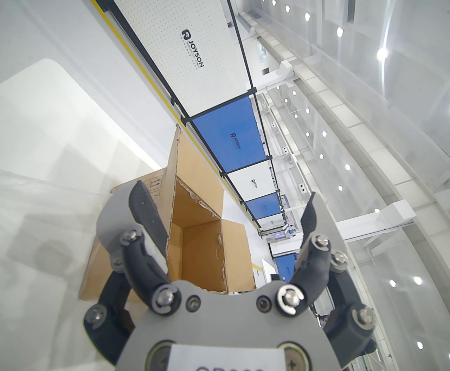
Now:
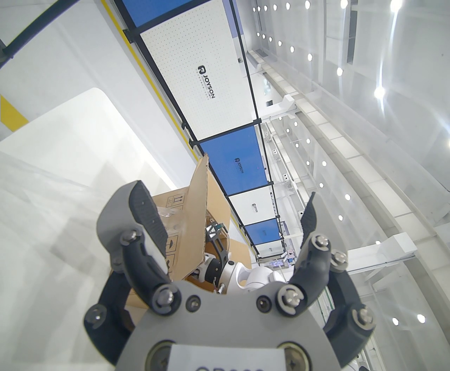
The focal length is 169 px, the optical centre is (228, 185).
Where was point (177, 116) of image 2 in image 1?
[164, 90]
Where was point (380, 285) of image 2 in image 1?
[378, 250]
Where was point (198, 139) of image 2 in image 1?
[190, 115]
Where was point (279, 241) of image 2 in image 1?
[280, 215]
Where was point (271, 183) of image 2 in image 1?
[270, 157]
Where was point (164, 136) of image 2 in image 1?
[153, 114]
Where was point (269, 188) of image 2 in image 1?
[268, 163]
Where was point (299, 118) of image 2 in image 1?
[297, 86]
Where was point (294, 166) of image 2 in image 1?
[293, 138]
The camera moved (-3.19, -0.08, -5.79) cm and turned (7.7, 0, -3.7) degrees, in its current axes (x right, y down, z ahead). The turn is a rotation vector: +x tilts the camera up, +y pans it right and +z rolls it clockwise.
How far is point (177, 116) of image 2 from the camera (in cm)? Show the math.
Same point in image 1: (164, 90)
Lens distortion: small
Corrected for the turn = (164, 90) rotated by (-7.7, 0, 3.7) degrees = (173, 114)
Parallax in x = 173 - 177 = -4 px, too small to triangulate
Depth by eye ≈ 243.1 cm
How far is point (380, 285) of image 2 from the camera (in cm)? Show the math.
Same point in image 1: (378, 250)
Lens distortion: too large to triangulate
Depth by eye ≈ 459.6 cm
